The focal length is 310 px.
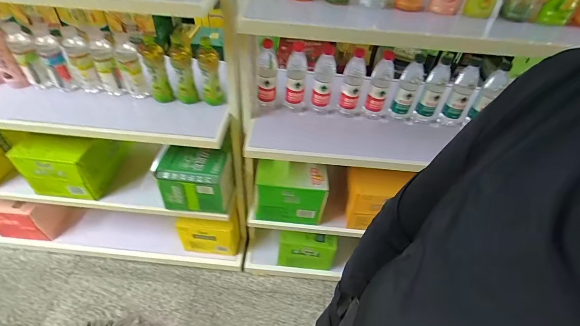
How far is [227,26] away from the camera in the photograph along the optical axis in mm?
852

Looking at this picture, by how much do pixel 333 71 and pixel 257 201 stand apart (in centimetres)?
51.8

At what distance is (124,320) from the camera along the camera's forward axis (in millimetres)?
1313

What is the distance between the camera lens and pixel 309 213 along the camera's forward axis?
3.765 feet

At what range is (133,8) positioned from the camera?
701 mm

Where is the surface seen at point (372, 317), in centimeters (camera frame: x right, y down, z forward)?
(7.1, 13.4, 27.0)

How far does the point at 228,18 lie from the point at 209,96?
0.956 feet

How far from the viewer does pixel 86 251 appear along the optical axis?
1.51m

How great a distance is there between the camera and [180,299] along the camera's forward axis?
1.39 metres

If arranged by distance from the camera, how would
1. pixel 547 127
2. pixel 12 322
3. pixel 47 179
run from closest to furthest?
pixel 547 127 < pixel 47 179 < pixel 12 322

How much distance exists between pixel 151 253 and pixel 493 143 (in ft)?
5.12

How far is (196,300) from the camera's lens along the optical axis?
1.40 m

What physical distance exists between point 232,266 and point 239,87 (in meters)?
0.89

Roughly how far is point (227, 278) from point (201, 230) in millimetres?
289

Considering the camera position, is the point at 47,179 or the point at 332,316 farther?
the point at 47,179

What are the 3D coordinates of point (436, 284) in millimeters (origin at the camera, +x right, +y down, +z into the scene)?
(98, 81, 210)

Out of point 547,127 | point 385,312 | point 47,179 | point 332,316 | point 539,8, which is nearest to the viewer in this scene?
point 547,127

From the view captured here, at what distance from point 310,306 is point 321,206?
0.58 meters

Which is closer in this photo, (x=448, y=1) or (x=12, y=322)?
(x=448, y=1)

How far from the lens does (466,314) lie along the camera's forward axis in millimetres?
185

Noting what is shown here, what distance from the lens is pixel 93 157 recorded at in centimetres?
110.5

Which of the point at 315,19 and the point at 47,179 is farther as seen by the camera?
the point at 47,179

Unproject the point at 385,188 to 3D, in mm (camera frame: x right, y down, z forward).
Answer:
(321, 87, 1052)
